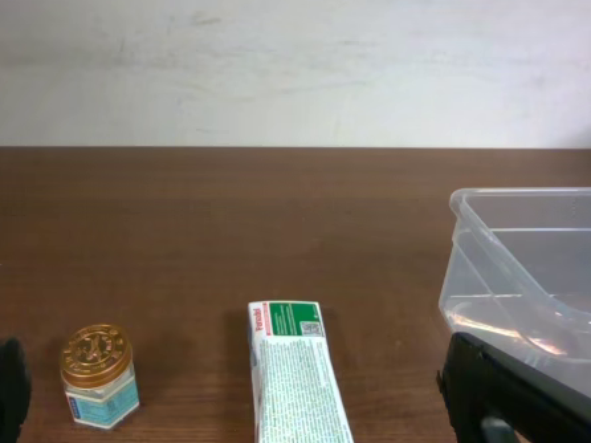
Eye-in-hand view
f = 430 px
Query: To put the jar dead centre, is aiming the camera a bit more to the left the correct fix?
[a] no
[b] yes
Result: [b]
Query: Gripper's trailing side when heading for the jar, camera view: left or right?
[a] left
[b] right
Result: [b]
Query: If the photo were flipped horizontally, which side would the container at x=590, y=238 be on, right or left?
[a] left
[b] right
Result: [a]
